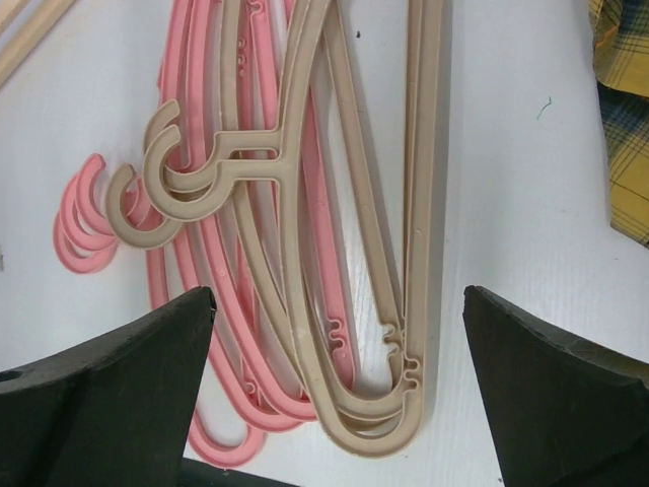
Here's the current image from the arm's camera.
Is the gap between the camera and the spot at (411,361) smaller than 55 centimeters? Yes
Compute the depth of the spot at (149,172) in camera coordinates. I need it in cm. 35.6 centimeters from the camera.
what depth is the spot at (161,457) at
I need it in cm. Roughly 10.9 centimeters from the viewpoint.
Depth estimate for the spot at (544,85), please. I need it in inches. That's 11.6 inches.
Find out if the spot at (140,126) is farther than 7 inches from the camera Yes
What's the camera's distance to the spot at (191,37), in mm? That's 373 millimeters.
